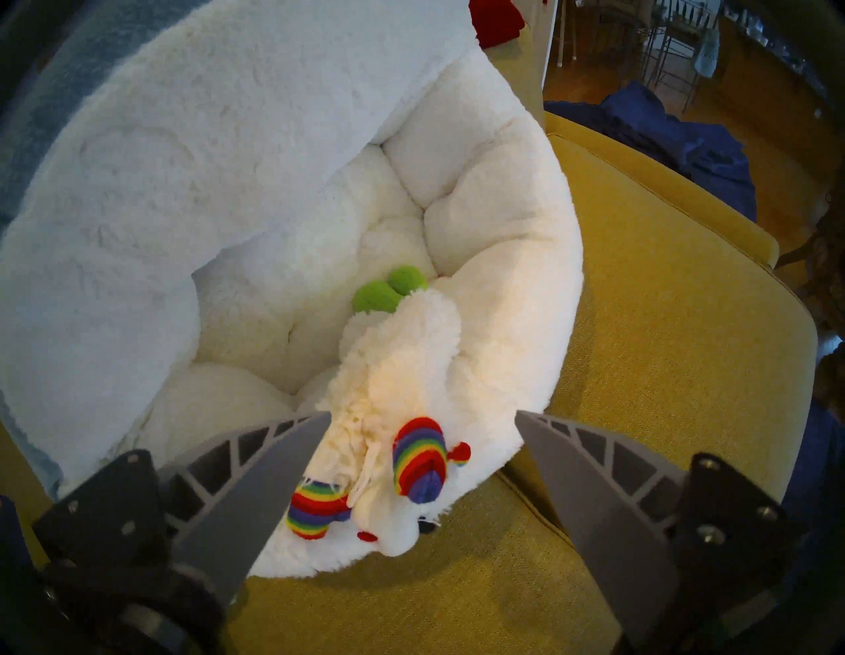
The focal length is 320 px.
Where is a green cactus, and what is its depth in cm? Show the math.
Location: (388, 292)
Edges: (353, 310), (423, 275)
Apparent size = sqrt((423 - 353)^2 + (310 - 275)^2) = 78 px
Real size: about 7.2 cm
Distance from the camera = focal length * real size / apparent size = 320 * 7.2 / 78 = 29.5 cm
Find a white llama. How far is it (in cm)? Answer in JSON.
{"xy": [402, 379], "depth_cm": 16.2}
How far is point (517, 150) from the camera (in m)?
0.30
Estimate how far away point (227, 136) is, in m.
0.10
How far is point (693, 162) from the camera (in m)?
1.58
